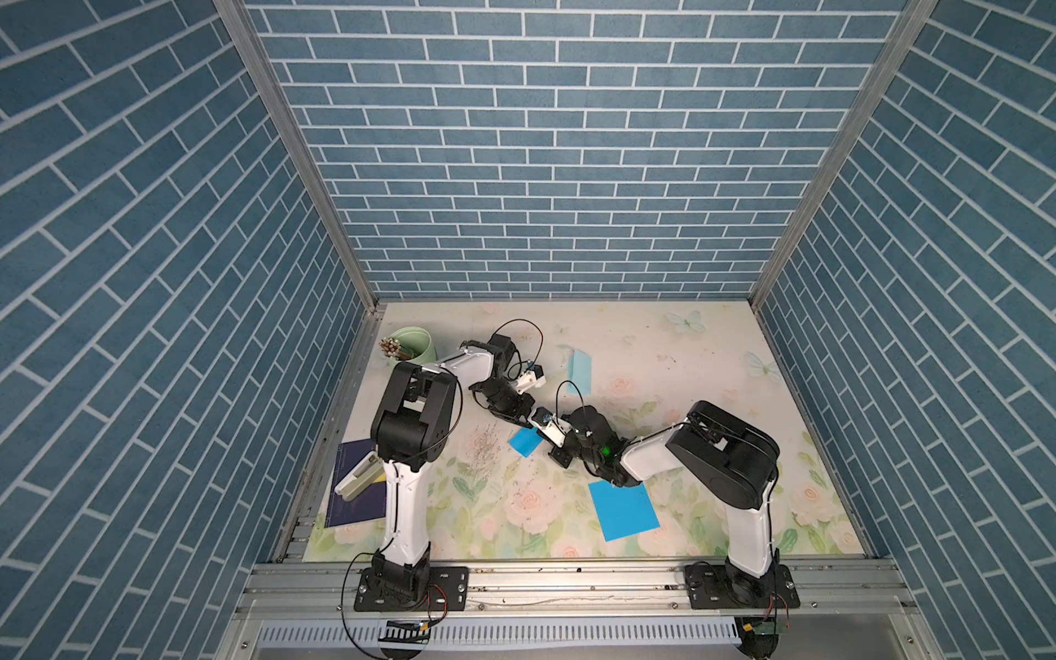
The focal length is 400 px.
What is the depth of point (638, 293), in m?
1.258
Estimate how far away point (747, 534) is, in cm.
58.7
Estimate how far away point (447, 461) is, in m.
0.910
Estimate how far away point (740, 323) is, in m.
1.205
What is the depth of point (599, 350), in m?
1.109
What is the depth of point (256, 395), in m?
0.778
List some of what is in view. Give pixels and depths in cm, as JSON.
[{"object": "aluminium mounting rail", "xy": [495, 590], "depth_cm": 76.2}]
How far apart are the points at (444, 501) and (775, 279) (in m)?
1.074
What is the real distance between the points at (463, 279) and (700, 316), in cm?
71.3
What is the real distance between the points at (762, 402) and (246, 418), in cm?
113.7
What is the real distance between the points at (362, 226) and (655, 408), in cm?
89.0
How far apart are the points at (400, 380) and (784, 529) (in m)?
0.808
